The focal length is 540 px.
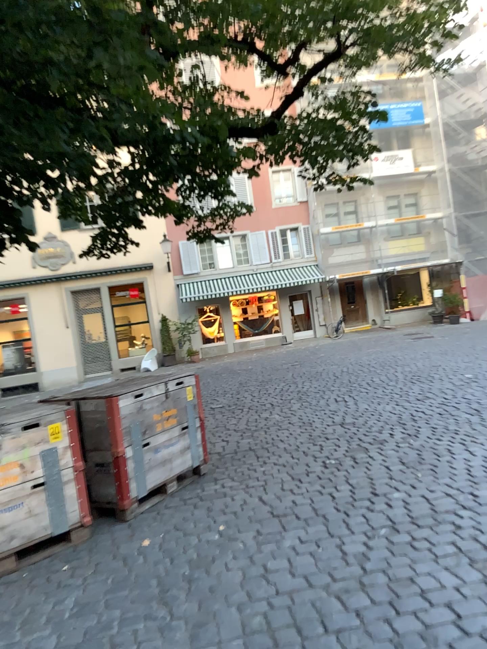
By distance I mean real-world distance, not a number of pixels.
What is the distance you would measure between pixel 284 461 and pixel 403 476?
1156 mm

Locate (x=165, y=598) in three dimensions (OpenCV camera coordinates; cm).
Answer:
(-41, 147, 280)

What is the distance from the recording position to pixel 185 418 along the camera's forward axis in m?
4.95

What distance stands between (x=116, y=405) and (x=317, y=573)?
2.00m

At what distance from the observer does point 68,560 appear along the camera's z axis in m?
3.44

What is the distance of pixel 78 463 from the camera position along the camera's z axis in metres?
3.82

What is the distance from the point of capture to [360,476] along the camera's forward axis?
4.30m

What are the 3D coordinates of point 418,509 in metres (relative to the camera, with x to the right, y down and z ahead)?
(1.17, 1.27, 3.55)

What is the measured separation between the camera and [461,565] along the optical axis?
2771 millimetres

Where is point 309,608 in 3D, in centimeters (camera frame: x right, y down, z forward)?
(32, 137, 253)

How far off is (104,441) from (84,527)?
2.07ft

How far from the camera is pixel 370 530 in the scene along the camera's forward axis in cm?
333

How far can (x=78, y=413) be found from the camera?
13.7 feet

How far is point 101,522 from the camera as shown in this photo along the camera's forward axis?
159 inches

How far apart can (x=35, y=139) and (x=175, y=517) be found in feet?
9.91

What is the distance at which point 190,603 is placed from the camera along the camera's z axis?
2.72 meters
